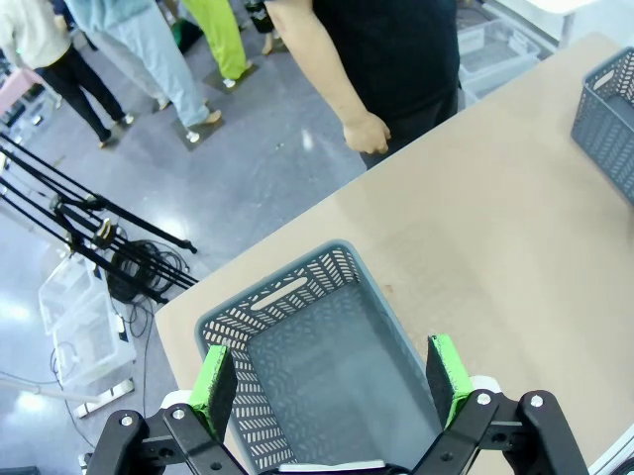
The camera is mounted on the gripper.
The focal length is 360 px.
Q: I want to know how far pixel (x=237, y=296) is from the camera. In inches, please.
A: 16.8 inches
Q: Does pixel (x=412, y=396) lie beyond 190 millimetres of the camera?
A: yes
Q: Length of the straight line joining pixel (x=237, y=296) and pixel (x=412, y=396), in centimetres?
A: 26.3 centimetres
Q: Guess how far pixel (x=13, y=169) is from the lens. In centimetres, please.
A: 281.2 centimetres
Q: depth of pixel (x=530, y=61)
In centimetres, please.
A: 153.4 centimetres
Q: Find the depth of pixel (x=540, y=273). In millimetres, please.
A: 448 millimetres
